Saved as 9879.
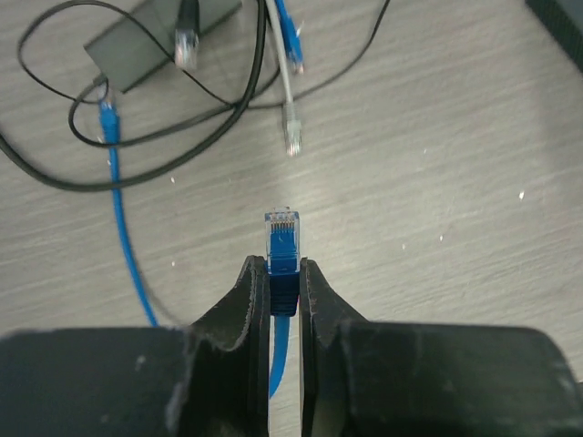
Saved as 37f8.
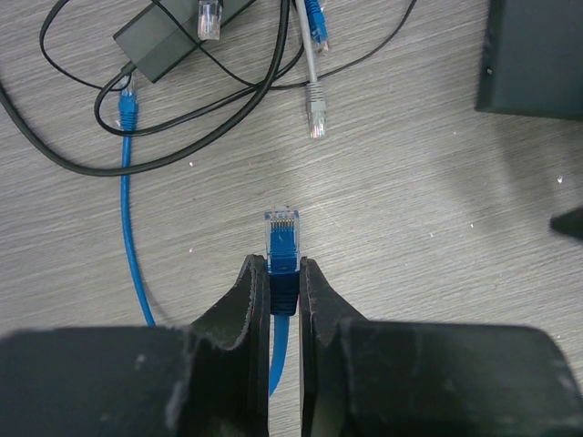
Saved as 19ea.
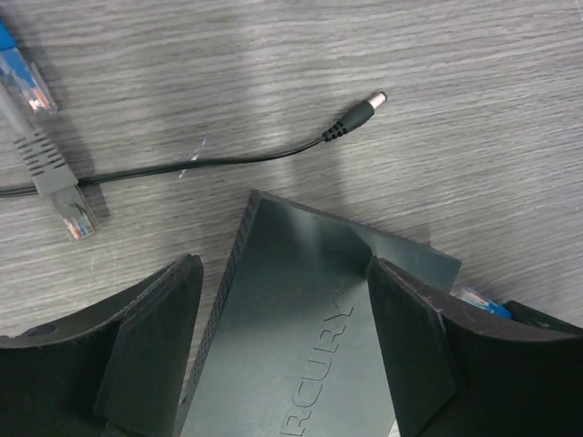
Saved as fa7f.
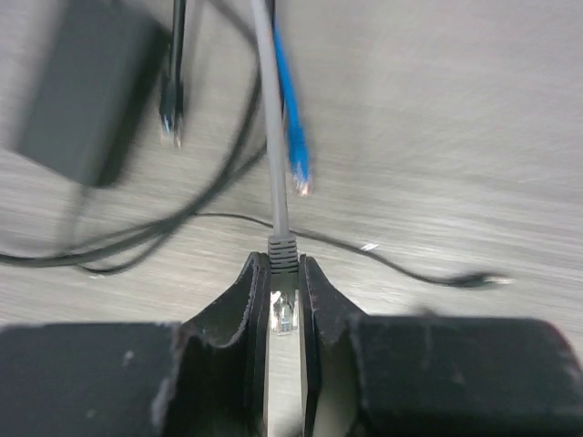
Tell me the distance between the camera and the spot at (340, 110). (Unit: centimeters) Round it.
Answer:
23
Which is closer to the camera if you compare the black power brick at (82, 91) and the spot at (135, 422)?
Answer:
spot at (135, 422)
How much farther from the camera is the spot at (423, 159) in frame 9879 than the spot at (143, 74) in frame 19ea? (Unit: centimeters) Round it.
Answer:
17
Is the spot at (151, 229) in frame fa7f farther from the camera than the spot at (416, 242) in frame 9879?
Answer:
no
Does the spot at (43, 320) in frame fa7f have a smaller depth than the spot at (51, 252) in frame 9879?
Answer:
yes
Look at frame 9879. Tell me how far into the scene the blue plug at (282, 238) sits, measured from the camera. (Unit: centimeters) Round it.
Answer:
13
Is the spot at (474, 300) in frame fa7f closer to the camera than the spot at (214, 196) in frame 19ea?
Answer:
no
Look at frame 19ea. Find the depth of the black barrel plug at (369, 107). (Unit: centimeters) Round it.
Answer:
16
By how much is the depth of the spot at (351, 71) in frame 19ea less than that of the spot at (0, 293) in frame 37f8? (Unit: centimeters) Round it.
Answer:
15
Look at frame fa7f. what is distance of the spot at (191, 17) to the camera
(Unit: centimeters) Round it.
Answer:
23
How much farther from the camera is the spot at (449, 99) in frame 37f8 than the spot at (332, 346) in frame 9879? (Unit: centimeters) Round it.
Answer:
24
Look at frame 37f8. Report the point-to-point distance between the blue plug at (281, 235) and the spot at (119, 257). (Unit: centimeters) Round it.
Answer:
23
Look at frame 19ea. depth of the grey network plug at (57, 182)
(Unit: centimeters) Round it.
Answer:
13
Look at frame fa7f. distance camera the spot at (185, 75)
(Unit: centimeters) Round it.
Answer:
23
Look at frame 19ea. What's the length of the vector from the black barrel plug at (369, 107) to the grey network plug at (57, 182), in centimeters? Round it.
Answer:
13
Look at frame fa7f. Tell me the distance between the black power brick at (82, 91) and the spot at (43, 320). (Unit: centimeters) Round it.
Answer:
17
